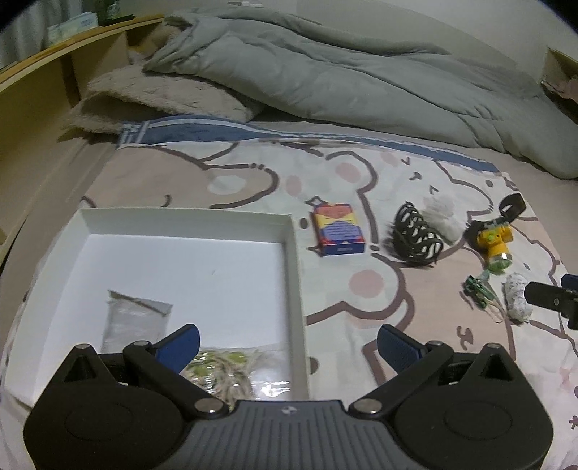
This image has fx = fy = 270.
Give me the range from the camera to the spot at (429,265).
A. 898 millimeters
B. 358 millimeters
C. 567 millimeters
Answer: B
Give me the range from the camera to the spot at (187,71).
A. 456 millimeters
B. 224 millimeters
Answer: A
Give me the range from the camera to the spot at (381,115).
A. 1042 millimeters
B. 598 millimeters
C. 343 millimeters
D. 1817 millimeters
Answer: B
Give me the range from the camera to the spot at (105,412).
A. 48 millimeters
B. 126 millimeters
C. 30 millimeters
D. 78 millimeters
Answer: A
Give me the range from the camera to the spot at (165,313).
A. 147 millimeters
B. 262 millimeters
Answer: B
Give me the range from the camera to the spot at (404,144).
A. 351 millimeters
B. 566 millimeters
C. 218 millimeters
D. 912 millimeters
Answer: B
